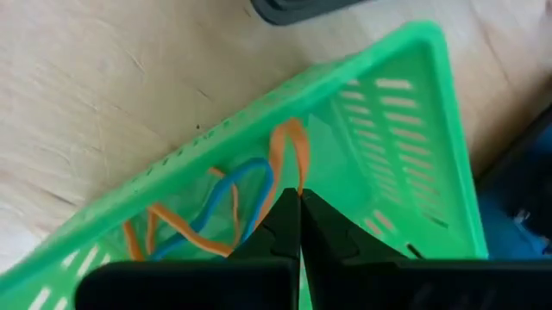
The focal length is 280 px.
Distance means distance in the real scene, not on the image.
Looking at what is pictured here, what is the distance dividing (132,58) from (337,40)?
0.281 feet

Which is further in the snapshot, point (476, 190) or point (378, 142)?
point (476, 190)

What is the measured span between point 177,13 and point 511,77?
0.183 m

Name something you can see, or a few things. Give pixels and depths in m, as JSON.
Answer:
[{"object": "green basket", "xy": [392, 112], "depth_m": 0.105}]

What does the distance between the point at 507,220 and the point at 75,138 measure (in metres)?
0.237

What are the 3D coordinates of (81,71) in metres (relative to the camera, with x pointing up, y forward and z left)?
(0.030, 0.103, 0.072)

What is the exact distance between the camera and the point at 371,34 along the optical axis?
0.420 ft

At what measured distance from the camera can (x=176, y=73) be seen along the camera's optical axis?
112 millimetres

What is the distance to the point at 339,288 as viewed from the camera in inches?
2.41

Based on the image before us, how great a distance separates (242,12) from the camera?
0.362 feet

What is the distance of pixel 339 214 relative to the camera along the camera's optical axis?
0.082 m

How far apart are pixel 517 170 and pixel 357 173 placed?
0.310 ft

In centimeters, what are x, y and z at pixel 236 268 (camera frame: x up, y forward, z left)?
(-1.4, 3.4, 0.5)

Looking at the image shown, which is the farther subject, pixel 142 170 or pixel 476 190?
pixel 476 190

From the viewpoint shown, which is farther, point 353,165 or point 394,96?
point 353,165

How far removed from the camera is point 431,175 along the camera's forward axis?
109mm

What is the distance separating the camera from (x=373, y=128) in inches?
4.90

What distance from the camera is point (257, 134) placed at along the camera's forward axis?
70 mm
